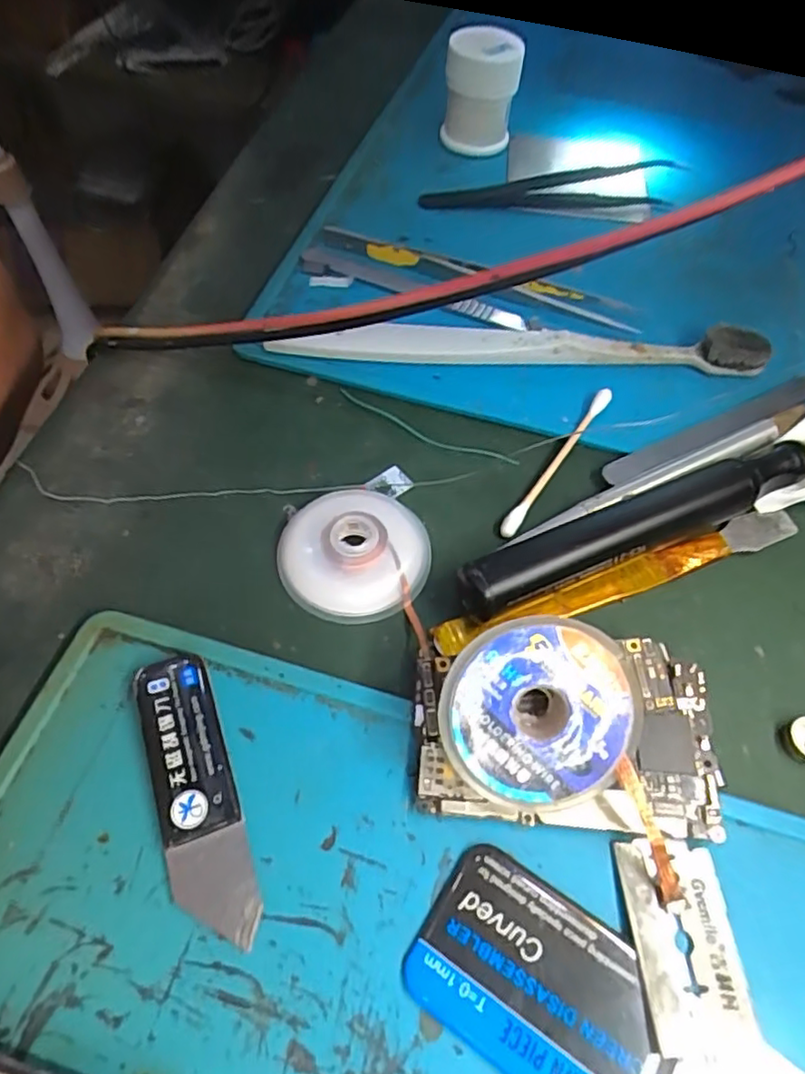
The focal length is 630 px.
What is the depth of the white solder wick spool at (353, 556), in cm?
18.8
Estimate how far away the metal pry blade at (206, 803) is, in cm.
15.1
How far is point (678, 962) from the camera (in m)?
0.136
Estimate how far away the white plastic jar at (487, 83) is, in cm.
29.4
